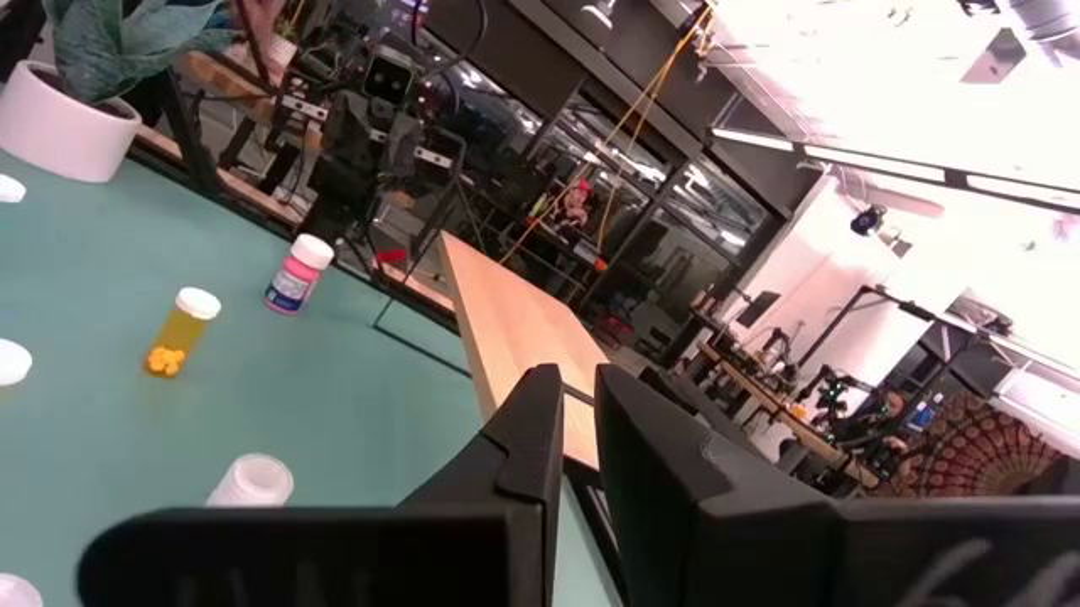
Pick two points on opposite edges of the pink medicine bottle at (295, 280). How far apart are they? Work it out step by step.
Real size ≈ 8.3 cm
Edge pixels: (278, 311), (319, 240)
Apparent size = √((319 − 278)² + (311 − 240)²) = 82 px
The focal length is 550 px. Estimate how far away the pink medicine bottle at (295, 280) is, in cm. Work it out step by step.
Depth = focal length × real size ÷ apparent size = 550 × 8.3 ÷ 82 = 55.7 cm
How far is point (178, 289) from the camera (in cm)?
47.8
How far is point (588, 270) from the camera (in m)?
4.284
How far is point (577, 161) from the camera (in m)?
4.032
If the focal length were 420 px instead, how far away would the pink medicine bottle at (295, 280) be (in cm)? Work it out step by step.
Depth = focal length × real size ÷ apparent size = 420 × 8.3 ÷ 82 = 42.5 cm
